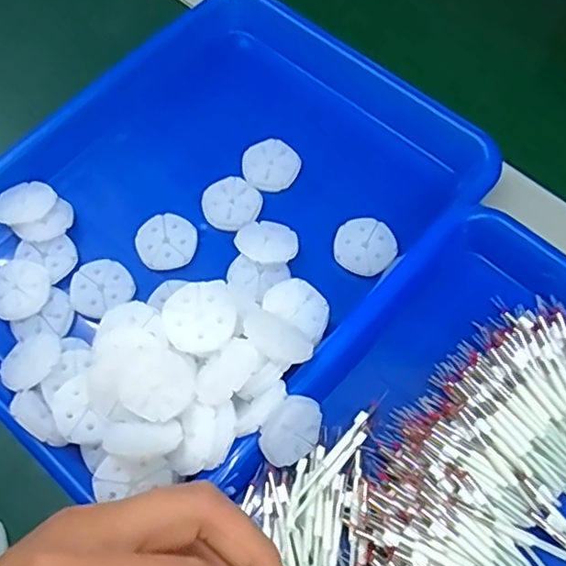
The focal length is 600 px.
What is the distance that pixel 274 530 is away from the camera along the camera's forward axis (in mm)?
301

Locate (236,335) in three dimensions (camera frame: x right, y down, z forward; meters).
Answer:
(-0.025, 0.027, 0.312)

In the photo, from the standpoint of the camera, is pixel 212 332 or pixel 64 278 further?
pixel 64 278

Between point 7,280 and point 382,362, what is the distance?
9.00 inches

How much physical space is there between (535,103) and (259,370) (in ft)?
1.72

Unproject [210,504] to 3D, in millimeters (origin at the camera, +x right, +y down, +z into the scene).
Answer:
(-28, 85, 227)

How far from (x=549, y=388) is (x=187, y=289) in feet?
0.65

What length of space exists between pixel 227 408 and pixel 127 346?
0.06 meters

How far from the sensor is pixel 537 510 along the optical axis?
1.004 feet

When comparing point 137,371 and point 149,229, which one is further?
point 149,229

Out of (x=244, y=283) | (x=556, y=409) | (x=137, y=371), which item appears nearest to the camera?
(x=137, y=371)

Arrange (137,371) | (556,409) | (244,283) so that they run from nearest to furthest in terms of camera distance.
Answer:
(137,371) → (556,409) → (244,283)

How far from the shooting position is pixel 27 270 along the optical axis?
359 millimetres

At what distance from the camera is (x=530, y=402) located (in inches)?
12.74

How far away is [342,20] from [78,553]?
1611 mm

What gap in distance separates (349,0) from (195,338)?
1.49m

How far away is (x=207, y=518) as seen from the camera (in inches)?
8.91

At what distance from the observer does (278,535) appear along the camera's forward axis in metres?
0.30

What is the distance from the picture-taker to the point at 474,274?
371 millimetres

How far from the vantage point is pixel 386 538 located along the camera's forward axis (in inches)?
11.23

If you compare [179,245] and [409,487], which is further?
[179,245]

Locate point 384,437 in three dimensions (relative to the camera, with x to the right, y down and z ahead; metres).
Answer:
(0.055, 0.084, 0.327)

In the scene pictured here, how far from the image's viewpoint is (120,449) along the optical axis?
29.4 cm
